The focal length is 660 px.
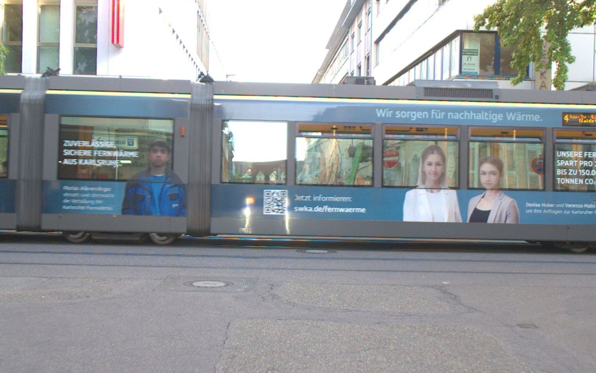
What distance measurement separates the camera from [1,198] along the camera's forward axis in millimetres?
13117

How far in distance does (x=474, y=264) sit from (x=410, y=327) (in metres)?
5.57

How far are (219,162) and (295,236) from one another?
2.12 m

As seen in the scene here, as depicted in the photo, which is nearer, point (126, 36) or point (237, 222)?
point (237, 222)

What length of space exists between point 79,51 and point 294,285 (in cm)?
1795

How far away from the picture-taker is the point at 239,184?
43.9 feet

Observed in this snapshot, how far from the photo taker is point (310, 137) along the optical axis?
13.5 metres

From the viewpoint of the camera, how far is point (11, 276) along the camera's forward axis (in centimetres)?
952

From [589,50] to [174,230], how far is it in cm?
1862

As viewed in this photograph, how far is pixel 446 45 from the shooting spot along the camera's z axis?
26.8 meters

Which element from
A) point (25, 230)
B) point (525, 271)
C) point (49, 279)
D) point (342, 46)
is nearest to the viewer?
point (49, 279)

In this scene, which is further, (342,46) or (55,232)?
(342,46)

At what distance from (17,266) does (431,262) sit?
7.27m

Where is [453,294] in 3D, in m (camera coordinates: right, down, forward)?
(2.08, 1.38, 8.92)

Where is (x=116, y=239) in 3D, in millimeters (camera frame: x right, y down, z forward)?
(-3721, 1039, 13445)

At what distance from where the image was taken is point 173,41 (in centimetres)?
2904

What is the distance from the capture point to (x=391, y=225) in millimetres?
13561

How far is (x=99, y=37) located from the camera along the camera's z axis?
23.6m

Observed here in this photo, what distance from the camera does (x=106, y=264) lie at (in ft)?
36.3

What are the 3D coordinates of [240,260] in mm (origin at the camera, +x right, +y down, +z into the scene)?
(-1065, 1282, 12065)

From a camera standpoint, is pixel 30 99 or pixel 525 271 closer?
pixel 525 271

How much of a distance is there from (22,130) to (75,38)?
11.8 metres

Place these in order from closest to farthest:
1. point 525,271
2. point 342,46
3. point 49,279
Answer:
point 49,279
point 525,271
point 342,46
